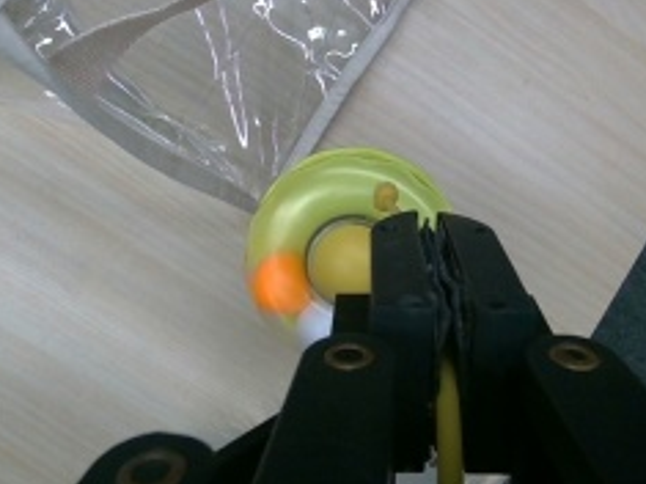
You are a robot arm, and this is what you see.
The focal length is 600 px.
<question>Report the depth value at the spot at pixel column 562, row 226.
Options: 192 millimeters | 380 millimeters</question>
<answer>380 millimeters</answer>
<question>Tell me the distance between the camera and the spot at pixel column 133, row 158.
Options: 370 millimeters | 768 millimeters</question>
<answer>370 millimeters</answer>
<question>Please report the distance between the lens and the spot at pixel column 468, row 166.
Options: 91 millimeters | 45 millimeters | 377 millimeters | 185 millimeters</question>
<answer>377 millimeters</answer>
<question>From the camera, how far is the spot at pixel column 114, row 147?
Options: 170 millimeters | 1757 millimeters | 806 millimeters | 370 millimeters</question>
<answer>370 millimeters</answer>
